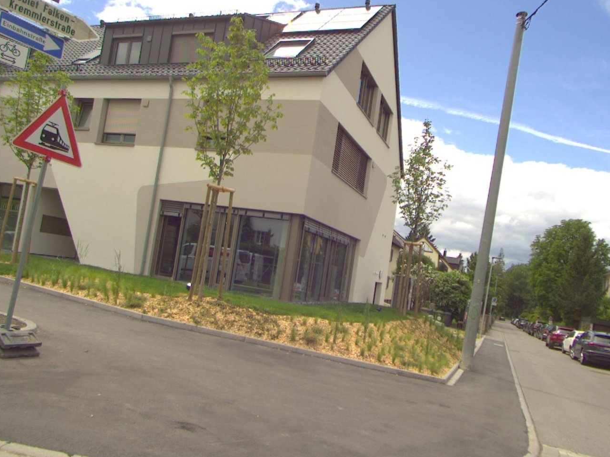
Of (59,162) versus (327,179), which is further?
(327,179)

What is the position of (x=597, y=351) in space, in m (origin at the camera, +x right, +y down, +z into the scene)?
(13.42, 5.44, 20.88)

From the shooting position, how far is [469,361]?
11733 millimetres

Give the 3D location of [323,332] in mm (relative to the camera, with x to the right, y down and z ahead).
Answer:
(370, 2049, 9477)

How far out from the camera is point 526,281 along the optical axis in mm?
70573

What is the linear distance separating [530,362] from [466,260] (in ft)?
191

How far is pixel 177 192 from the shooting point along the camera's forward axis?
1639 cm

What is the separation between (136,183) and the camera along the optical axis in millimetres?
17119

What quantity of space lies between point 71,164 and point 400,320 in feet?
32.3

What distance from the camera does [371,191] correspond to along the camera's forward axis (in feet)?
68.9

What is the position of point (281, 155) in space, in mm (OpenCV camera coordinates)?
(-741, -2228, 14979)

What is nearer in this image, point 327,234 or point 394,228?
point 327,234

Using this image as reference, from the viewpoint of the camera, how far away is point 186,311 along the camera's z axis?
362 inches

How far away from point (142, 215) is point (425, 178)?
9965 millimetres

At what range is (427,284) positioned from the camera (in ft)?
122

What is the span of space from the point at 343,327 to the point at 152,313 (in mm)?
3934

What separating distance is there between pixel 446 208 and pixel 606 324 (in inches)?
1353

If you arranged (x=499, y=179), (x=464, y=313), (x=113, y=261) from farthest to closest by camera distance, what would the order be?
(x=464, y=313)
(x=113, y=261)
(x=499, y=179)

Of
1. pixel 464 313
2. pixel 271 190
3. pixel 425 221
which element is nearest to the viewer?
pixel 271 190

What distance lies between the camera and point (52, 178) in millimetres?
18825

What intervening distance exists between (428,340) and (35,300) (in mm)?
9435

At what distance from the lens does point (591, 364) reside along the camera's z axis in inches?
890

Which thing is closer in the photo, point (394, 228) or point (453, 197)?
point (453, 197)
